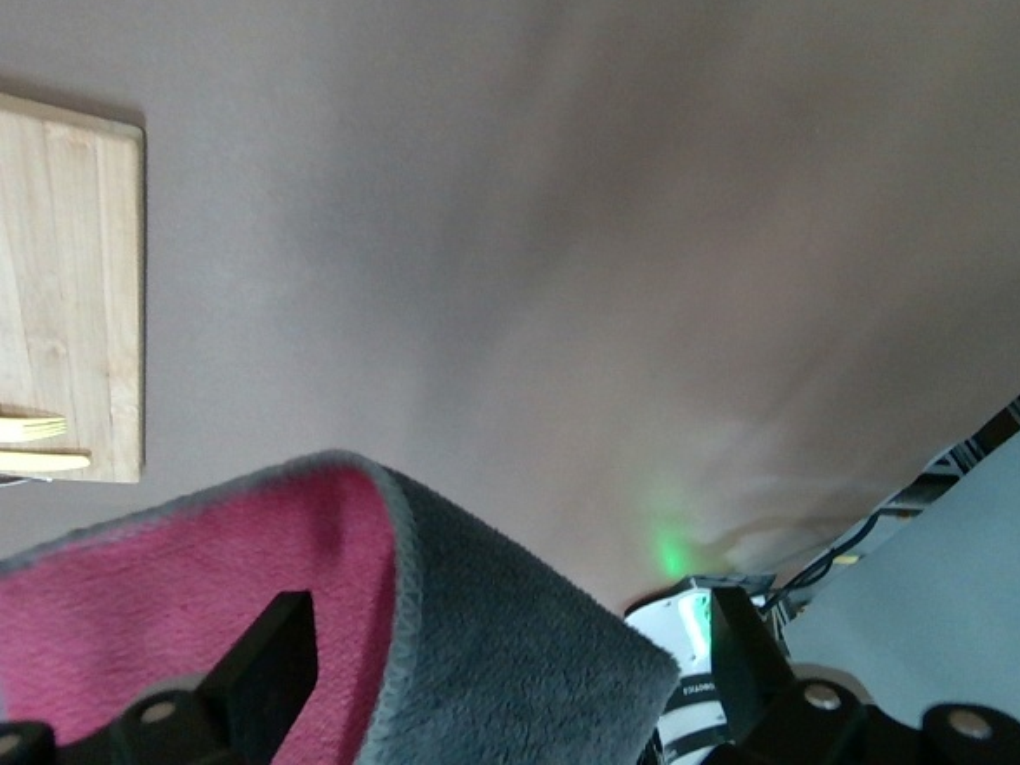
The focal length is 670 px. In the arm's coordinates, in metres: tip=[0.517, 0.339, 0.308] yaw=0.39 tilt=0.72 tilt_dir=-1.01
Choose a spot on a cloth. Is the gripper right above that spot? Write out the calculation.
Cloth: pixel (488, 628)
Spot straight below the gripper: (450, 58)
Offset right in the image: about -0.008 m (as if seen from straight overhead; perspective puts the point's pixel right of the landing spot)
Offset up in the image: about -0.003 m
Image right, in the arm's axes = (cos(yaw), sin(yaw)) = (cos(0.39), sin(0.39)) = (0.925, 0.380)
Image up, in the arm's axes = (-sin(yaw), cos(yaw)) = (-0.380, 0.925)
Move = offset right * image right + offset up * image up = -0.008 * (0.925, 0.380) + (-0.003) * (-0.380, 0.925) = (-0.006, -0.006) m
Goal = tip + move = (0.517, 0.339) + (-0.006, -0.006) = (0.511, 0.333) m
Length of the move = sqrt((-0.006)^2 + (-0.006)^2) = 0.008 m
Lined up (within 0.02 m)? 0.008 < 0.02, so yes
